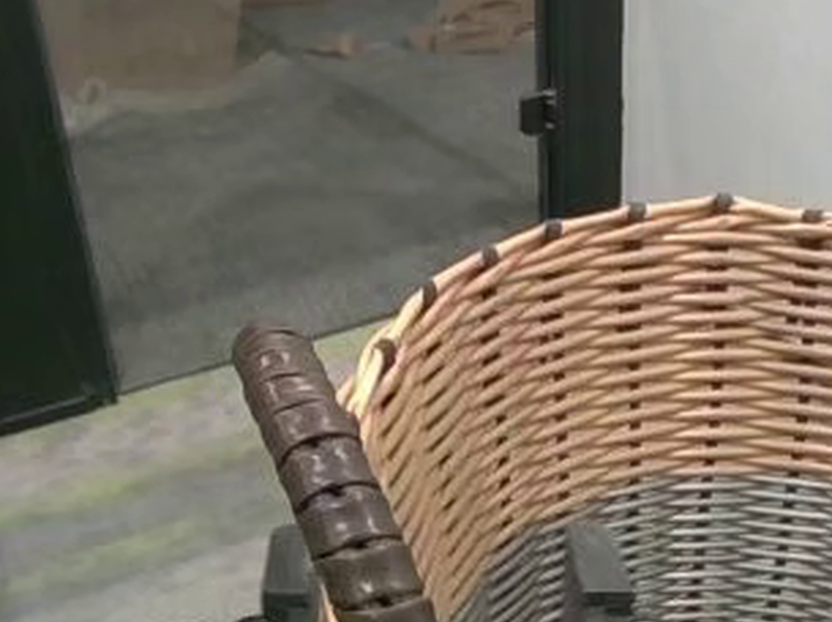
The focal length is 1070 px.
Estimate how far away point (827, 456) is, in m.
0.39
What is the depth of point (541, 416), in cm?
35.5
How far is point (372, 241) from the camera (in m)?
2.02
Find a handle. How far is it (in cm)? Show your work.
Position in the image: (339, 500)
Edges: (313, 555), (396, 522)
Size in the image = √((396 - 313)² + (555 - 522)²) = 89 px
Real size ≈ 1.1 cm
Depth = focal length × real size / size in the image = 1070 × 1.1 / 89 = 13.2 cm
